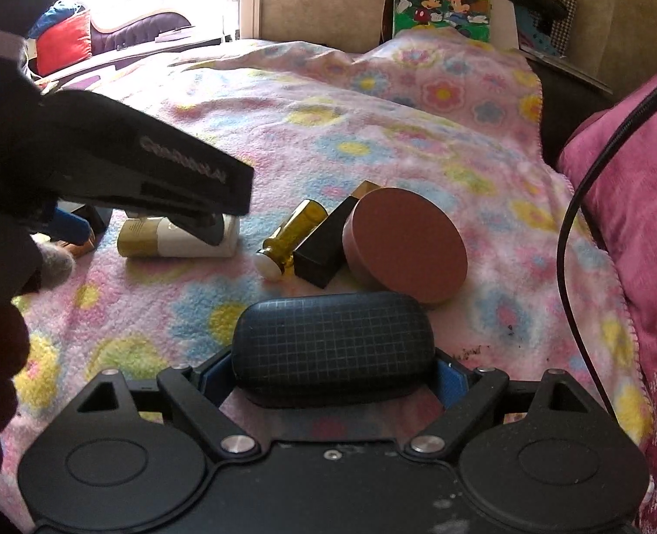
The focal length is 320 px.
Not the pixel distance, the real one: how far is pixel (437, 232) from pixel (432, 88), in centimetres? 37.7 cm
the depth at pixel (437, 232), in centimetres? 17.3 cm
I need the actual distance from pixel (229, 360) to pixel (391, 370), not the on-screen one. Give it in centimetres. 5.8 cm
